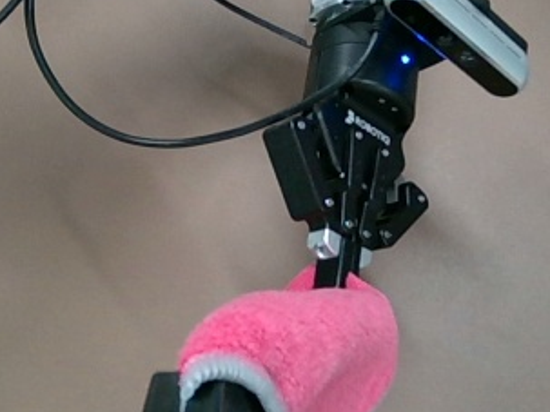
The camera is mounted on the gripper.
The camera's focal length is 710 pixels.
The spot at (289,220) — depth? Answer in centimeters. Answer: 68.3 centimeters.
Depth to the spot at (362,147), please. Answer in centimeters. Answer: 47.0 centimeters.
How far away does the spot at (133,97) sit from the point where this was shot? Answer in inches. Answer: 29.1 inches.
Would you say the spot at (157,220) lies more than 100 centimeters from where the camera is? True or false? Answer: False.
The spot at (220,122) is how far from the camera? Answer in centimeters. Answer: 71.9 centimeters.
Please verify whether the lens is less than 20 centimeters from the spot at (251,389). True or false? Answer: True.
